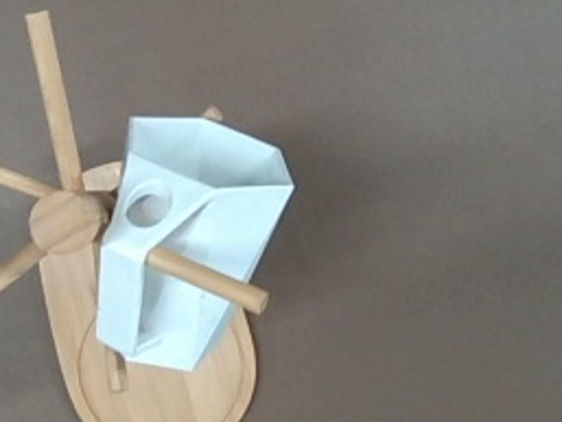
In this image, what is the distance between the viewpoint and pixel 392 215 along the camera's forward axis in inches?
24.98

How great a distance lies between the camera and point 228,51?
2.029 ft

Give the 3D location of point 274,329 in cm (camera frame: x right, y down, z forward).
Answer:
(-0.6, 8.7, 62.6)

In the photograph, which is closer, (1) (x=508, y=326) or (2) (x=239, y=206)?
(2) (x=239, y=206)

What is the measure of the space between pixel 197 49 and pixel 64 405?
0.279 meters

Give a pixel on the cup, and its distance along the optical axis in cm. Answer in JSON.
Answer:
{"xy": [195, 254], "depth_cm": 36.7}

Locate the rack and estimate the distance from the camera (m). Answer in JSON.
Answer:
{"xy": [167, 418], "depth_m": 0.611}

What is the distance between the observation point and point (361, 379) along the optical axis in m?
0.634

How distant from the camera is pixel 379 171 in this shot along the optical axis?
0.633 meters

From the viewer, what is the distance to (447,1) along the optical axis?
636 millimetres

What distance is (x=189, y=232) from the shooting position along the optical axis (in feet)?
1.186

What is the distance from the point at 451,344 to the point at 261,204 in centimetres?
31.6

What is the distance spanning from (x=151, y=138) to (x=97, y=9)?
0.265 m

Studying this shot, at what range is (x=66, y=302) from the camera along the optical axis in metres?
0.600

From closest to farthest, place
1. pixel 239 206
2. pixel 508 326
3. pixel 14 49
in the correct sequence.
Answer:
1. pixel 239 206
2. pixel 14 49
3. pixel 508 326

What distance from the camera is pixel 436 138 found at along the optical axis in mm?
637

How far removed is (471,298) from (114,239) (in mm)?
364

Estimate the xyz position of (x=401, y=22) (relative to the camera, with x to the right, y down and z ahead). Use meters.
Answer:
(0.087, -0.138, 0.632)

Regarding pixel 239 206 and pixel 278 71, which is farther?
pixel 278 71
